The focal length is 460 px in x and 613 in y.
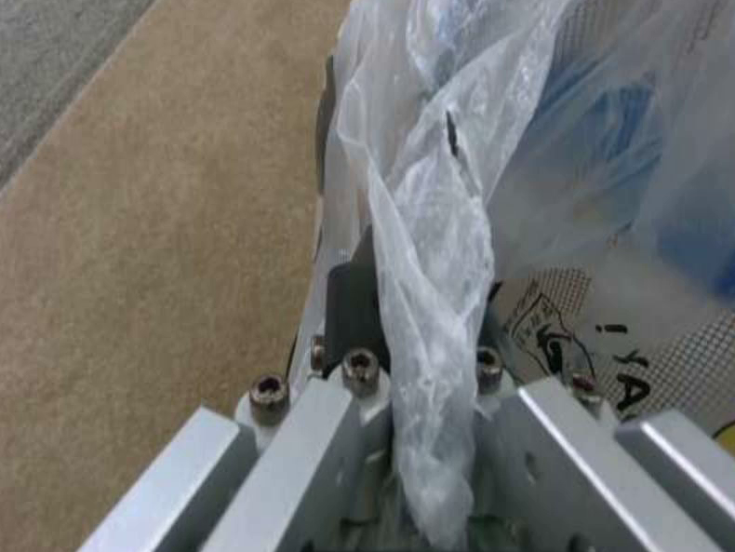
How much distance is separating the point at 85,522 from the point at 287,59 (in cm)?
40.3

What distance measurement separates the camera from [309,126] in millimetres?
492

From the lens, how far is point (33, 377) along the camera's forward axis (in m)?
0.365

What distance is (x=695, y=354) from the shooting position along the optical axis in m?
0.216

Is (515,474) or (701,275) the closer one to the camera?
(515,474)

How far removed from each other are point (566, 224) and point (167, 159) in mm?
394

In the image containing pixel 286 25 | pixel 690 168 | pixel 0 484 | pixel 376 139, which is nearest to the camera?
pixel 376 139

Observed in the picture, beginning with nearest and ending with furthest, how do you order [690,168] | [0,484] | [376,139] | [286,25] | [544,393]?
1. [544,393]
2. [376,139]
3. [690,168]
4. [0,484]
5. [286,25]

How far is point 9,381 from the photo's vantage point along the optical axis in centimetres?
36.2

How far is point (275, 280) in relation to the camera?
16.44 inches

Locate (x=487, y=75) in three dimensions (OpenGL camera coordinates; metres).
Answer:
(0.030, 0.038, -0.114)

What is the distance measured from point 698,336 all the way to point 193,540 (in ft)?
0.757

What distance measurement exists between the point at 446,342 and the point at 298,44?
504mm

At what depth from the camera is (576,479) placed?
73mm

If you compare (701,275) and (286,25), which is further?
(286,25)

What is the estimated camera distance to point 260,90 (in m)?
0.507

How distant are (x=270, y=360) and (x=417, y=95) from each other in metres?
0.300

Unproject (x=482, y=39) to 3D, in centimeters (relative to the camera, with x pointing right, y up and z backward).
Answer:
(3.0, 4.6, -11.7)

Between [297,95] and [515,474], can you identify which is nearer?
[515,474]

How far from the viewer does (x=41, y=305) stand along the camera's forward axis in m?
0.389

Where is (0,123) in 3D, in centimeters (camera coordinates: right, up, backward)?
(-39.7, 12.4, -46.8)

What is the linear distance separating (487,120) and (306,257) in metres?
0.328

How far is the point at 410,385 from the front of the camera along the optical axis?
9.8 cm
